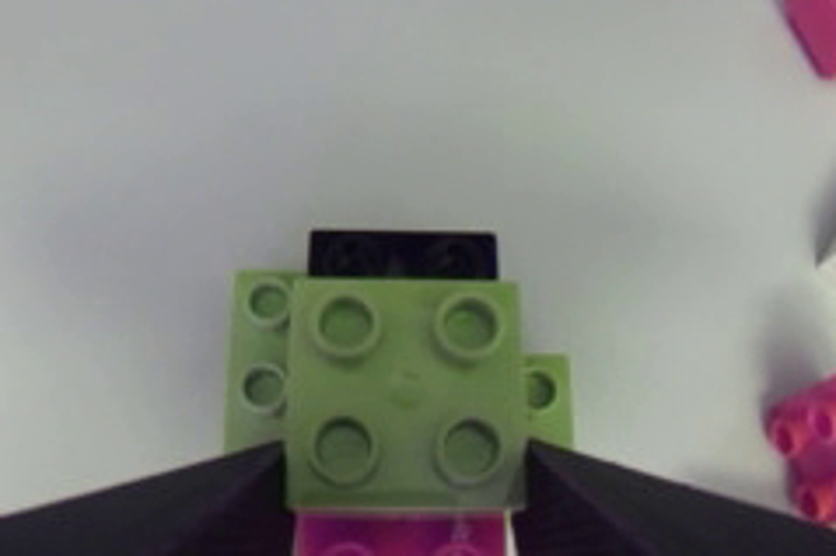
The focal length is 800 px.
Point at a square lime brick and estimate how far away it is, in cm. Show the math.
Position in the image: (404, 361)
Endpoints: (288, 396), (522, 396)
Apparent size = 522 − 288 = 234 px
Actual size ≈ 3.0 cm
Distance from the camera = focal length × actual size / apparent size = 800 × 3.0 / 234 = 10.3 cm
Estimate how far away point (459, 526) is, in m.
0.110
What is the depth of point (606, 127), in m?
0.197
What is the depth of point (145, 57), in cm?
19.2
